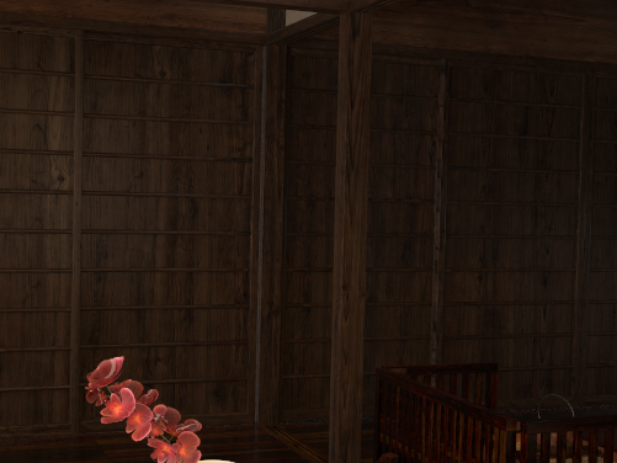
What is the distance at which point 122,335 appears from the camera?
5.58 m

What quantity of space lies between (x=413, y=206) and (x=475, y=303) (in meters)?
0.67

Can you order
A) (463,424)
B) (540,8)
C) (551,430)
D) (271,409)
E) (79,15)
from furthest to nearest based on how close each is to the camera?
(540,8), (271,409), (79,15), (463,424), (551,430)

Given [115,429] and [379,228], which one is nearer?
[115,429]

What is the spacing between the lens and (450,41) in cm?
606

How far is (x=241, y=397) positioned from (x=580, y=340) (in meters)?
2.09

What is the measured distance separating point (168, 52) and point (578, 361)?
298 cm

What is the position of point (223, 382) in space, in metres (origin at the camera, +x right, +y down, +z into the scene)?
(-0.45, 0.80, 5.77)

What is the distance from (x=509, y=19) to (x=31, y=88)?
2.67 meters

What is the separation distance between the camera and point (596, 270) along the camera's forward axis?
6.45m

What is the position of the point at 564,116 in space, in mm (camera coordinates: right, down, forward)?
(1504, -676, 6356)

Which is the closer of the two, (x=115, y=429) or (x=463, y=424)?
(x=463, y=424)

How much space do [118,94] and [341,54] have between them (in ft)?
4.54

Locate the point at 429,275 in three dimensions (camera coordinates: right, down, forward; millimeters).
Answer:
(683, 247, 6148)

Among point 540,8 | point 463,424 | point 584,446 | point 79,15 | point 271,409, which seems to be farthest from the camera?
point 540,8

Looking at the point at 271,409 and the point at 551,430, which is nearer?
the point at 551,430

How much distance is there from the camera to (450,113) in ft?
20.0

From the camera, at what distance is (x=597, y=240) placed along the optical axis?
6467 mm

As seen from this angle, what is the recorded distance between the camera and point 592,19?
637 cm

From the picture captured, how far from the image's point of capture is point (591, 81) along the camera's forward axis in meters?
6.39

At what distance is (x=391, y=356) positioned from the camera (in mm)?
6090

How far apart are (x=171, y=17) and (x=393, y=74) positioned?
4.18 ft

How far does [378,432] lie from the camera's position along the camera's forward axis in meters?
4.56
